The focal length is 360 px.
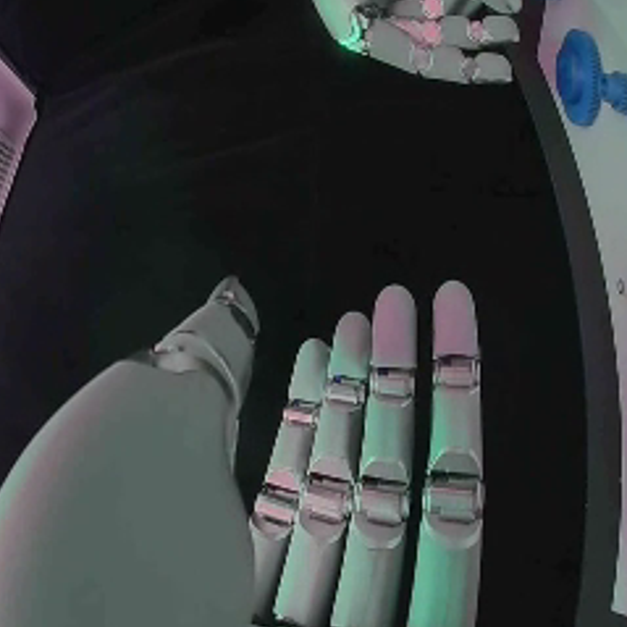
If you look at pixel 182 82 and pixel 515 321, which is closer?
pixel 515 321

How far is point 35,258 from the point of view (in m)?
0.89

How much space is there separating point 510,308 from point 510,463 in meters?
0.22

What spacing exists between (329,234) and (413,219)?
0.17 metres

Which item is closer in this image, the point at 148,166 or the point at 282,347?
the point at 282,347

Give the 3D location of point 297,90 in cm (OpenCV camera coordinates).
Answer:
(-1.5, -45.1, 88.0)

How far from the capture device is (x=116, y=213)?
0.86 meters

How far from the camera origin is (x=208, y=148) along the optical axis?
868 mm

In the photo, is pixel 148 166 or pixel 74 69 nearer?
pixel 148 166

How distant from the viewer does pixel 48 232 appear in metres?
0.91

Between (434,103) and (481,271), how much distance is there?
349 mm

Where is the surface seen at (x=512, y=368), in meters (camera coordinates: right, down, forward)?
(0.343, 0.056, 0.582)

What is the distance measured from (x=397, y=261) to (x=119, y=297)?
621 millimetres

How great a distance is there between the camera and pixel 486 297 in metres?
0.65

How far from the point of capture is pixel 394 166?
0.77 metres

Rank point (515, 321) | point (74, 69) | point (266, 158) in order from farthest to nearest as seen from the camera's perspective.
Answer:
point (74, 69) → point (266, 158) → point (515, 321)

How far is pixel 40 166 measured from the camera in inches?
40.67

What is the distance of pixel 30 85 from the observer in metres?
1.17

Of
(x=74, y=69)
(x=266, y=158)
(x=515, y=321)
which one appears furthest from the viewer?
(x=74, y=69)

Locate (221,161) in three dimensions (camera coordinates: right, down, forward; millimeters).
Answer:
(-205, -302, 845)

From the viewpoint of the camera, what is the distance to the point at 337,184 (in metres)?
0.77

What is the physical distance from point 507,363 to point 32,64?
1.80 meters

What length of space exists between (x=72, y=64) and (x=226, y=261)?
1.17 meters
